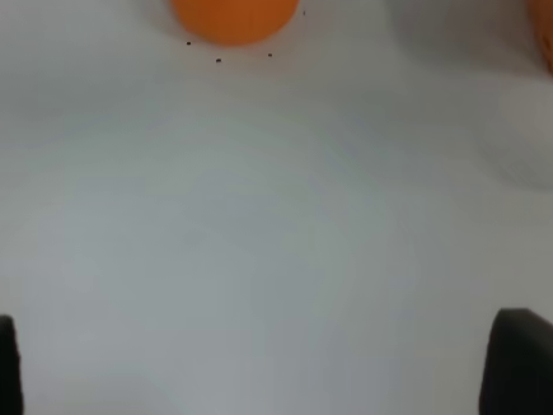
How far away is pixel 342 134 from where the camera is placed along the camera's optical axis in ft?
1.555

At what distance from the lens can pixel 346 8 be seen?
0.516 metres

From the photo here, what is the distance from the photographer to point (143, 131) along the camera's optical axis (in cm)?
46.8

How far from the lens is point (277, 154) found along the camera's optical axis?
46.5 cm

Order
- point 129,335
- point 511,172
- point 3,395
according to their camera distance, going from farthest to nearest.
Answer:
point 511,172 → point 129,335 → point 3,395

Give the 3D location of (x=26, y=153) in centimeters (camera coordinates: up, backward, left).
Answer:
(3.2, -45.7, 15.1)

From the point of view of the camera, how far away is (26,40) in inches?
19.39

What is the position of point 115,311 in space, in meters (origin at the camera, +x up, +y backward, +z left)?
(-0.057, -0.419, 0.088)

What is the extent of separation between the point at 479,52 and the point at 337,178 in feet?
0.436

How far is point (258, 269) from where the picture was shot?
434mm

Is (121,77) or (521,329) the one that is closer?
(521,329)

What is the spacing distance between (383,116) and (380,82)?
2.6 centimetres

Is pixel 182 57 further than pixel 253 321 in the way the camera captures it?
Yes

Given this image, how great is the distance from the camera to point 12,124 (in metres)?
0.465

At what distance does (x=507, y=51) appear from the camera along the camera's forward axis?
506 millimetres

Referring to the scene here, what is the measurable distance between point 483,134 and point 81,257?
0.251m

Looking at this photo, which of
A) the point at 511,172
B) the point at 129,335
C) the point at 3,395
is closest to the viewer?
the point at 3,395

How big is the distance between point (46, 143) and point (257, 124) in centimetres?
12.9

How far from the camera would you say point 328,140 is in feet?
1.547

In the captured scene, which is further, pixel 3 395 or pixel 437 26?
pixel 437 26

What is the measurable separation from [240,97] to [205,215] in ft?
0.278

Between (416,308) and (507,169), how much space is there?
4.19 inches

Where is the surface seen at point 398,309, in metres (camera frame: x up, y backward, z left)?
(-0.056, -0.428, -0.066)
